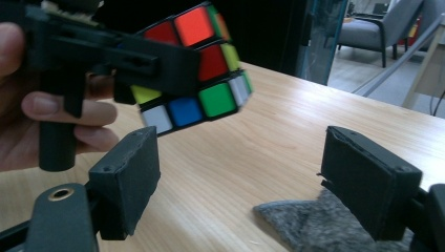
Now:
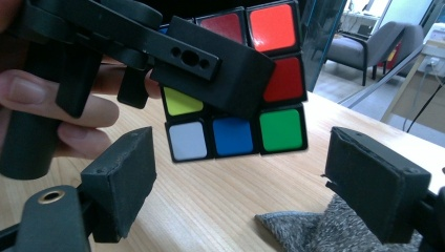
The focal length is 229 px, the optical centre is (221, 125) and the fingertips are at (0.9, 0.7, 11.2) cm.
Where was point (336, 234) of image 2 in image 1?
[325, 218]
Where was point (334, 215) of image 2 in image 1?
[325, 200]
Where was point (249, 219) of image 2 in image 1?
[248, 211]
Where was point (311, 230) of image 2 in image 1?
[306, 216]
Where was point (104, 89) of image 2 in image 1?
[101, 94]
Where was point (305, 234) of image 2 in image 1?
[301, 221]
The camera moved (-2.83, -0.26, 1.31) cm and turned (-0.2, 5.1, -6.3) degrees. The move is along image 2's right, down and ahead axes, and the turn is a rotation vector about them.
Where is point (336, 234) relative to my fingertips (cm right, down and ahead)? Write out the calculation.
Match in image 1: (325, 218)
Lens distortion: small
Corrected for the turn = (325, 218) rotated by (0.2, -5.1, 6.3) degrees = (291, 223)
Parallax in x = 291 - 336 = -45 px
Pixels from centre = 291 - 221 = 70 px
Depth = (focal length * move right - pixels from centre * move ahead) / parallax = (229 * (-2.83) - 70 * 1.31) / (-45) = (-648.07 - 91.7) / (-45) = -739.77 / (-45) = 16.4 cm
Right of the camera = (x - centre x) * depth / focal length = (336 - 221) * 16.4 / 229 = 8.2 cm
Down from the camera = (y - centre y) * depth / focal length = (234 - 125) * 16.4 / 229 = 7.8 cm
From the fingertips = (right, down, depth) - fingertips = (8.2, 7.8, 16.4) - (0.9, 0.7, 11.2) = (7.3, 7.1, 5.2) cm
If I closed now, would that point be between the fingertips? no
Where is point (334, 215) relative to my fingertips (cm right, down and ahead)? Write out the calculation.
Match in image 1: (325, 200)
Lens distortion: small
Corrected for the turn = (325, 200) rotated by (0.2, -5.1, 6.3) degrees = (293, 206)
Parallax in x = 293 - 334 = -41 px
Pixels from centre = 293 - 221 = 72 px
Depth = (focal length * move right - pixels from centre * move ahead) / parallax = (229 * (-2.83) - 72 * 1.31) / (-41) = (-648.07 - 94.32) / (-41) = -742.39 / (-41) = 18.1 cm
Right of the camera = (x - centre x) * depth / focal length = (334 - 221) * 18.1 / 229 = 8.9 cm
Down from the camera = (y - centre y) * depth / focal length = (215 - 125) * 18.1 / 229 = 7.1 cm
From the fingertips = (right, down, depth) - fingertips = (8.9, 7.1, 18.1) - (0.9, 0.7, 11.2) = (8.0, 6.4, 6.9) cm
If I closed now, would that point be between the fingertips? no
